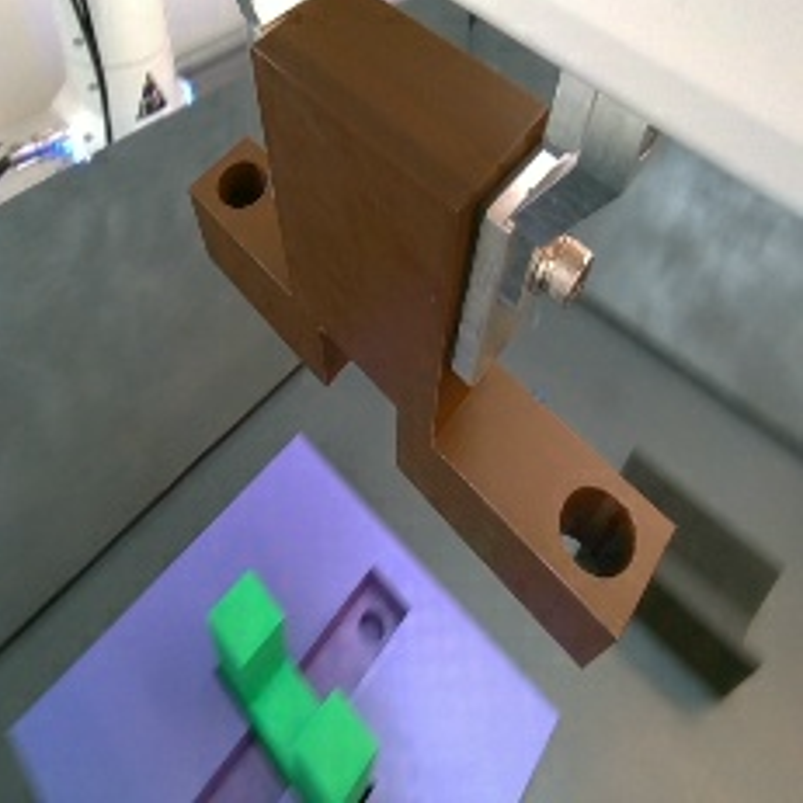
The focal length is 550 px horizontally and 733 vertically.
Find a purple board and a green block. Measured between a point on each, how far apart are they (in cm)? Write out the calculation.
Purple board: pixel (144, 714), depth ≈ 31.8 cm
Green block: pixel (245, 623), depth ≈ 29.5 cm
Difference across the image ≈ 8.1 cm
Depth difference = 31.8 − 29.5 = 2.3 cm
Total distance = √(difference across the image² + depth difference²) = √(8.1² + 2.3²) = 8.4 cm
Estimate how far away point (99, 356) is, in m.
0.425
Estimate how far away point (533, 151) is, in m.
0.121
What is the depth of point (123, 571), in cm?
42.3
